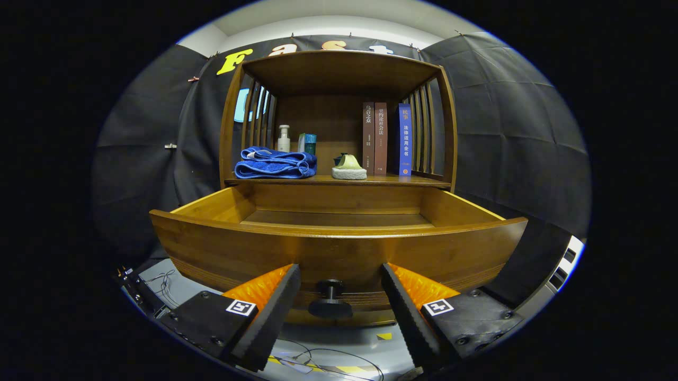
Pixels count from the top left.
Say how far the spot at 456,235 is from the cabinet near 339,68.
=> 0.532 metres
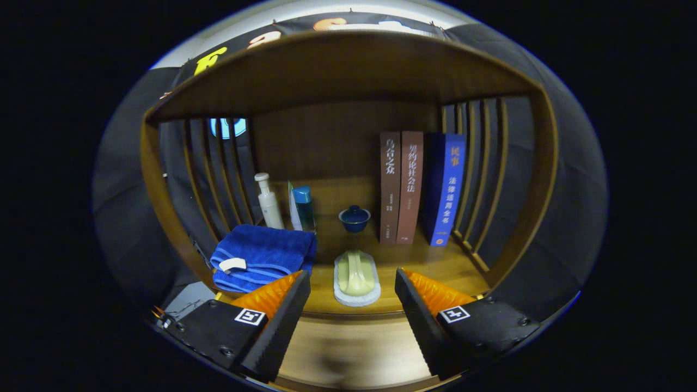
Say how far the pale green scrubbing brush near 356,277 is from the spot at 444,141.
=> 0.286 metres
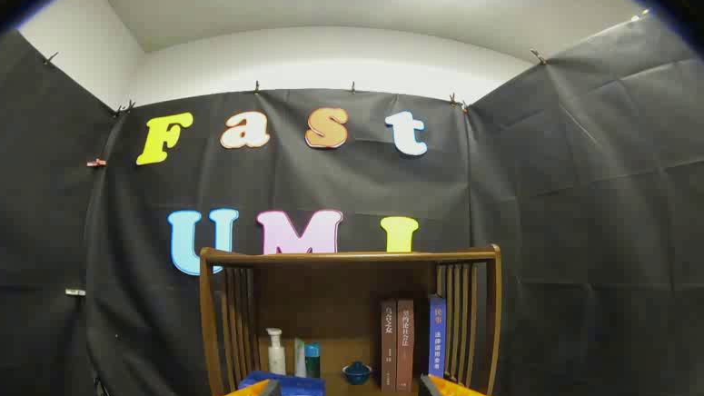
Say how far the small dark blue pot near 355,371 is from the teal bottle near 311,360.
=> 0.122 metres
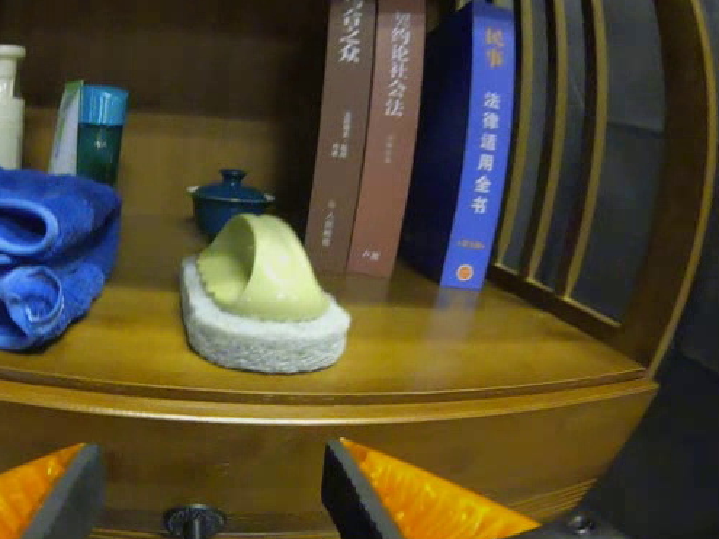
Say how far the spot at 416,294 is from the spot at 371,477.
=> 0.231 metres
